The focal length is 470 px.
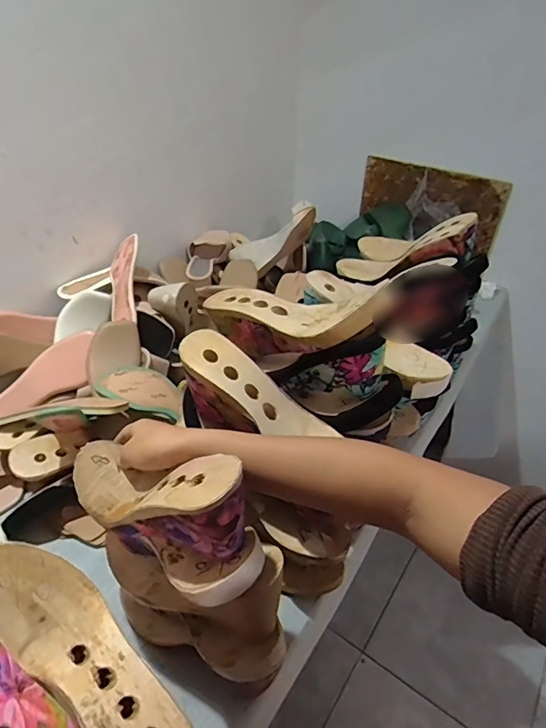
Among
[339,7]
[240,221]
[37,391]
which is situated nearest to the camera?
[37,391]

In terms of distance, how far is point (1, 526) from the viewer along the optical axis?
658 millimetres

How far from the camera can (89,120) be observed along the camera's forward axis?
82.0cm

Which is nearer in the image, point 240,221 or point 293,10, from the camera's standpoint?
point 293,10

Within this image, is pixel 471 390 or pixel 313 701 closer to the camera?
pixel 313 701

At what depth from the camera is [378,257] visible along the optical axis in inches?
35.17

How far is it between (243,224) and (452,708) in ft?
4.57

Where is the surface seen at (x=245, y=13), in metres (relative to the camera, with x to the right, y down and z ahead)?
(-0.068, -0.860, 1.144)

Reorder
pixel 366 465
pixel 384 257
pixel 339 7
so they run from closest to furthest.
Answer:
pixel 366 465
pixel 384 257
pixel 339 7

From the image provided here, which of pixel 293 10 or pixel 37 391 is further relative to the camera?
pixel 293 10

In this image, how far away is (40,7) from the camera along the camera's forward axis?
700 millimetres

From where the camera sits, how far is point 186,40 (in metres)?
1.16

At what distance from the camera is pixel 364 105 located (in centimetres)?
112.5

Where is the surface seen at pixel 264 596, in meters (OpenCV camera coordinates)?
(-0.007, 0.200, 0.403)

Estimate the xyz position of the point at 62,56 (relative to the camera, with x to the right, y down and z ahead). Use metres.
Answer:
(-0.334, -0.488, 0.740)

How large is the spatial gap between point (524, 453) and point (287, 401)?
1.21m

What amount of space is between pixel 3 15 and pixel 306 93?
0.76 m

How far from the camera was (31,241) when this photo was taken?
2.678 ft

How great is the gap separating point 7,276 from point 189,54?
78.6 cm

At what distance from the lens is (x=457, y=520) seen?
313 mm

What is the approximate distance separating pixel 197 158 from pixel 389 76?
0.59 meters

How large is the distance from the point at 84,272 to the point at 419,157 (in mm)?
832

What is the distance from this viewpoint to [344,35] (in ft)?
3.37
